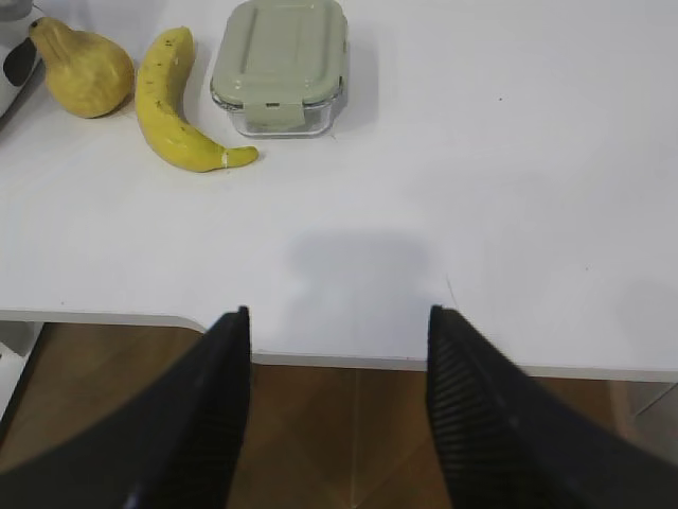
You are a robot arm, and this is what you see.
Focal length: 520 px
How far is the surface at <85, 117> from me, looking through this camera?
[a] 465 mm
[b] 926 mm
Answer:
a
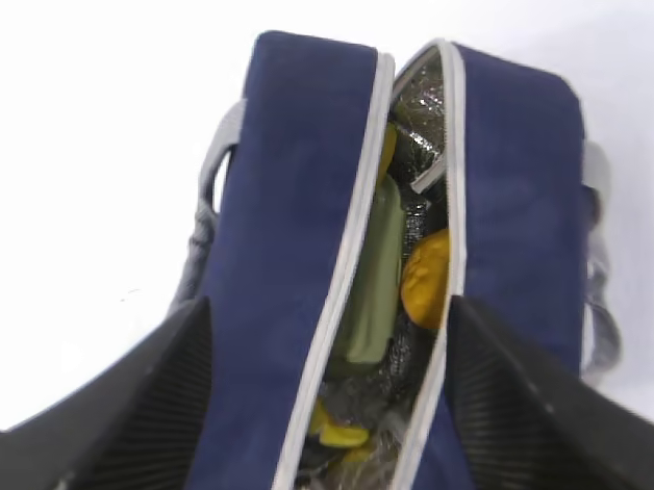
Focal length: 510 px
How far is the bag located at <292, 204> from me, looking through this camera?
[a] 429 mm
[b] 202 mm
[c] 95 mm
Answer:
b
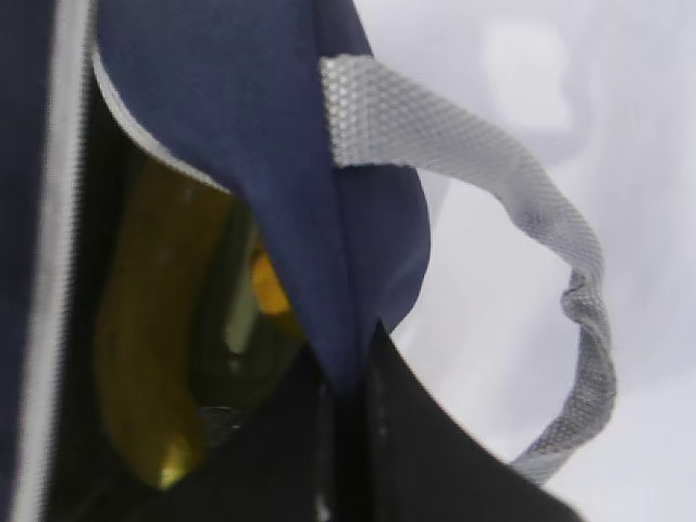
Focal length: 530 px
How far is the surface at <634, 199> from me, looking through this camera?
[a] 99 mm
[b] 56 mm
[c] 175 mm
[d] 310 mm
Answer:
d
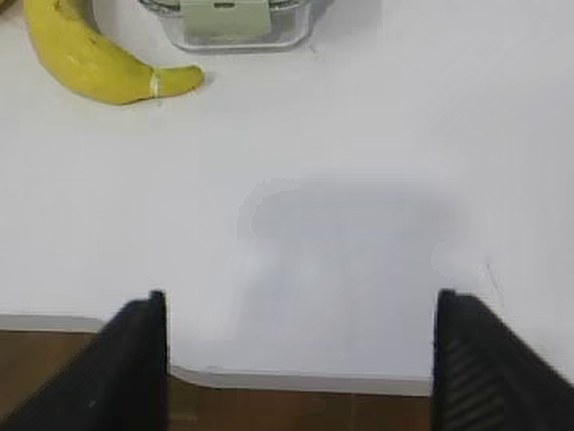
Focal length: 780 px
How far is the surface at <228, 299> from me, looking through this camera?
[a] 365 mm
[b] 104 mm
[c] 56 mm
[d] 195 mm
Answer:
a
